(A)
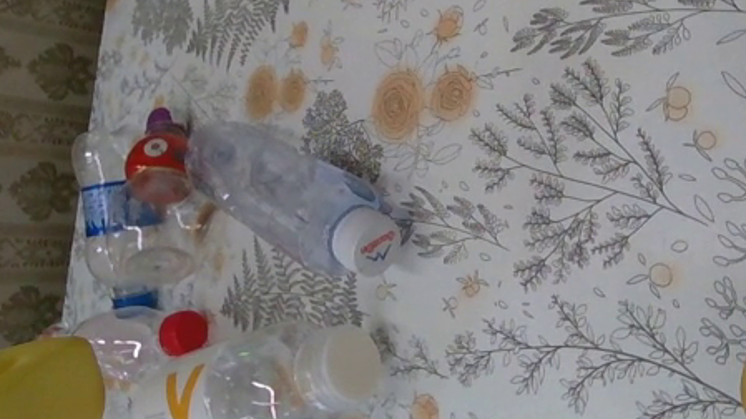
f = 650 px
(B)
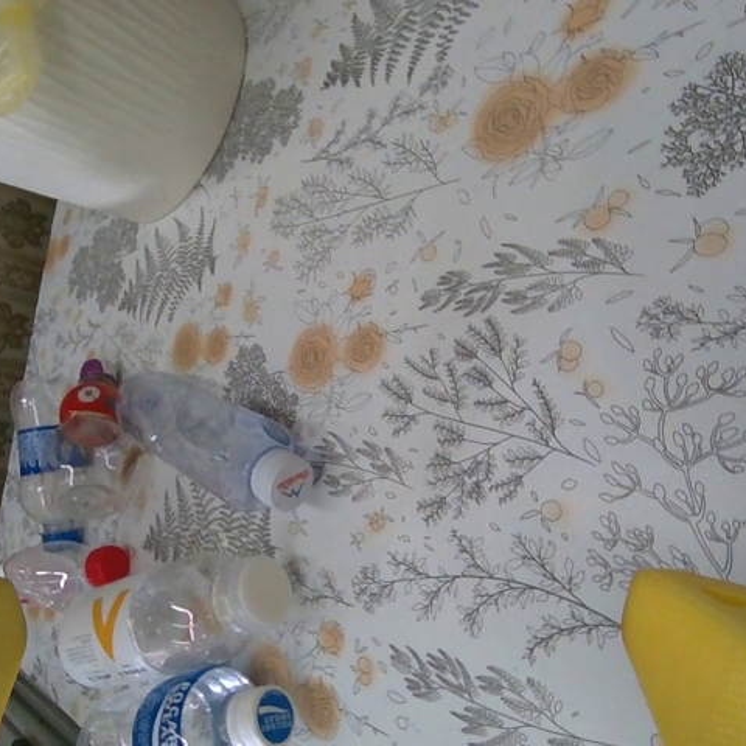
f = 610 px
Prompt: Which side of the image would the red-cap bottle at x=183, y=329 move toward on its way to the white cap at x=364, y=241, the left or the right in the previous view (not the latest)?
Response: right

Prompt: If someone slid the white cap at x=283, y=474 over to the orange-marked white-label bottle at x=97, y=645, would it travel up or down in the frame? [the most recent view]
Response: down

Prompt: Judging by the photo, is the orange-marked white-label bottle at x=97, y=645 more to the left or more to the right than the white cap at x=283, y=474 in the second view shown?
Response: left

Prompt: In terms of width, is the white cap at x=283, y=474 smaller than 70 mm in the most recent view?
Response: Yes

